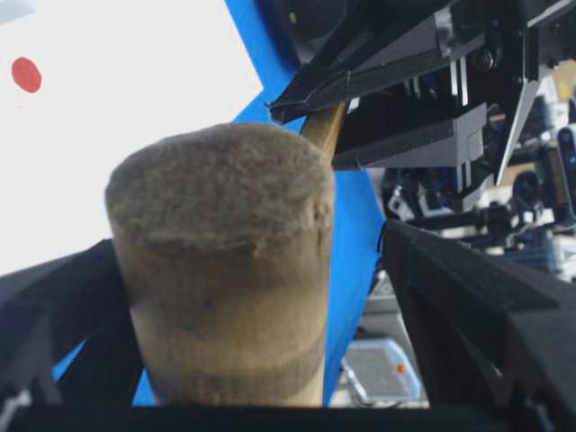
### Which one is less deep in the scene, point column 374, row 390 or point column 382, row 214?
point column 382, row 214

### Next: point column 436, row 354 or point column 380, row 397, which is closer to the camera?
point column 436, row 354

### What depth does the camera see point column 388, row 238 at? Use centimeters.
around 15.9 centimeters

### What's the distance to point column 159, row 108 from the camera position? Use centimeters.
around 44.0 centimeters

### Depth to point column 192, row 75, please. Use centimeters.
around 48.1 centimeters

